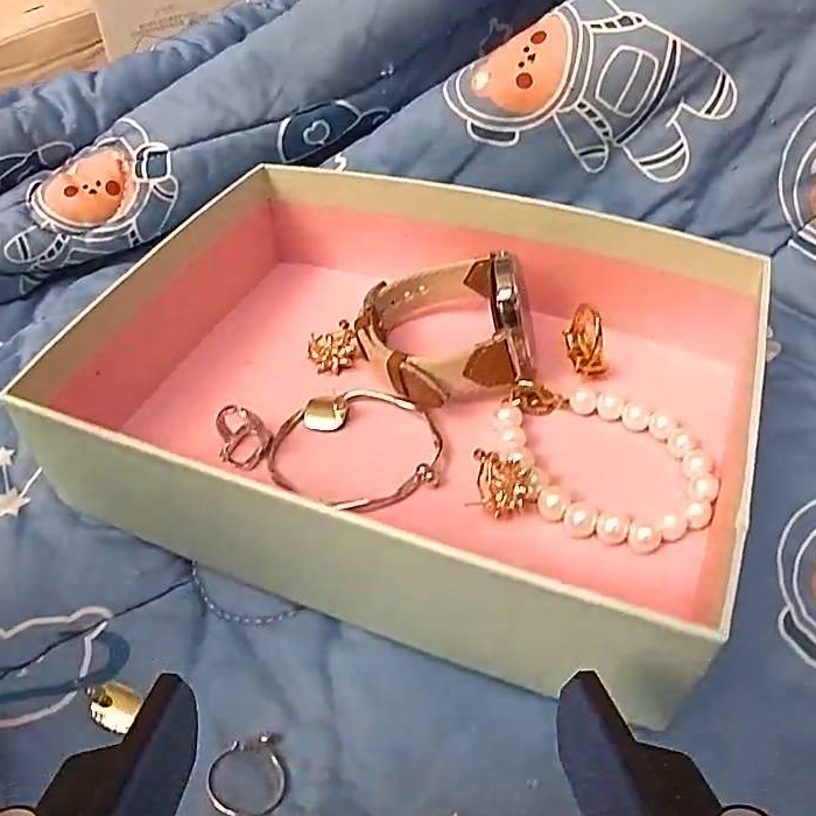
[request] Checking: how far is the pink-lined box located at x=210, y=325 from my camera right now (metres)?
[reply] 0.273m.
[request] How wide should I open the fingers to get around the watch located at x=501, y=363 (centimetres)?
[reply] 5.7cm.
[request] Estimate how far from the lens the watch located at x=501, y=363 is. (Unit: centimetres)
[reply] 22.2cm.
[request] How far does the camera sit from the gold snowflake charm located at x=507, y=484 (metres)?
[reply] 0.201m.
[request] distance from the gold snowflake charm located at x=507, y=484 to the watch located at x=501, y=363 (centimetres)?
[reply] 4.5cm.
